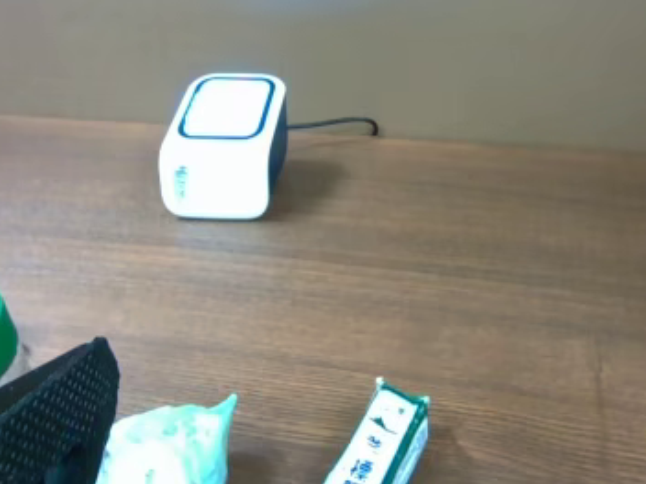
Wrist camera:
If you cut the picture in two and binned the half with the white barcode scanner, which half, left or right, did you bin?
left

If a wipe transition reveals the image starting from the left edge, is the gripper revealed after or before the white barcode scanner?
after

